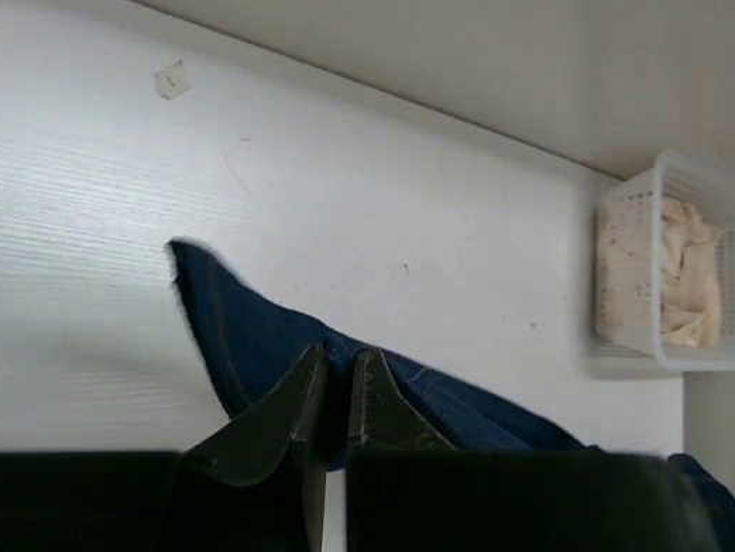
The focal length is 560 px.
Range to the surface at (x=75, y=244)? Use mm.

379

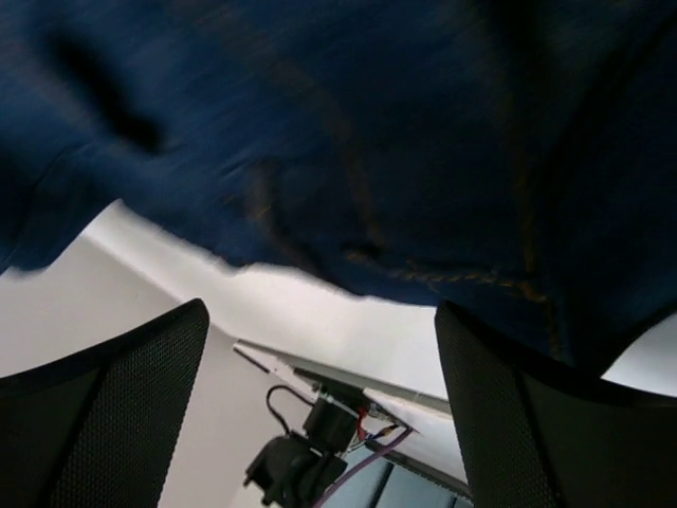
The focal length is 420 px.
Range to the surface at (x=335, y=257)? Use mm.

139

